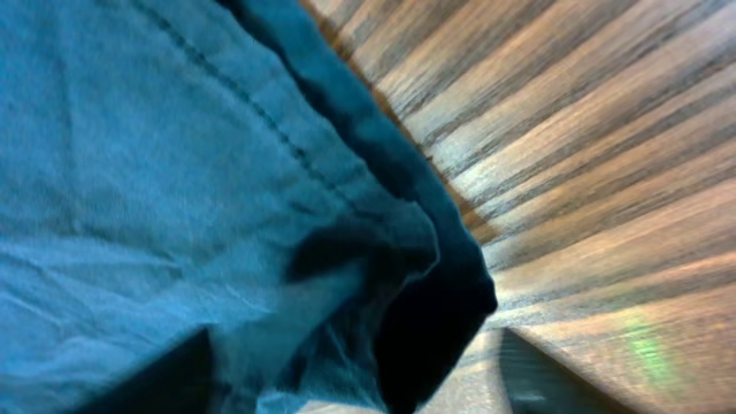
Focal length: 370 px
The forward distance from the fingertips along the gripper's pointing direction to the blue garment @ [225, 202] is 0.8 cm.
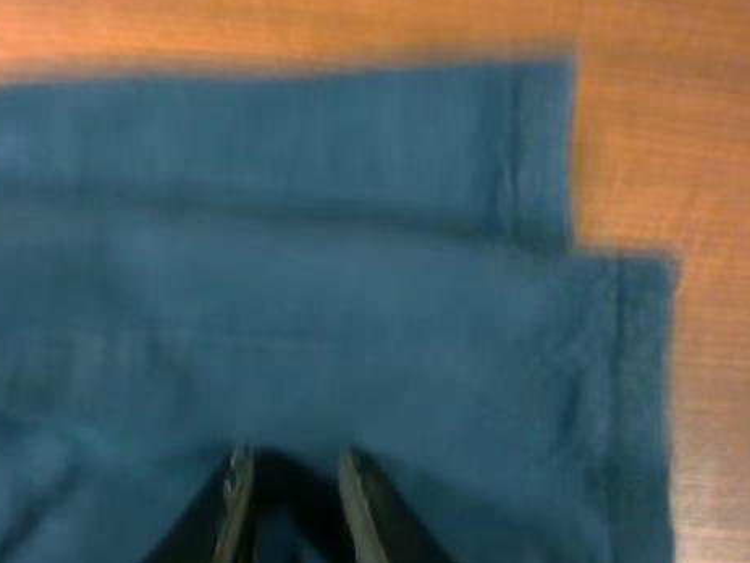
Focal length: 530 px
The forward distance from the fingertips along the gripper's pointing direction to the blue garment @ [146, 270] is 3.4 cm.
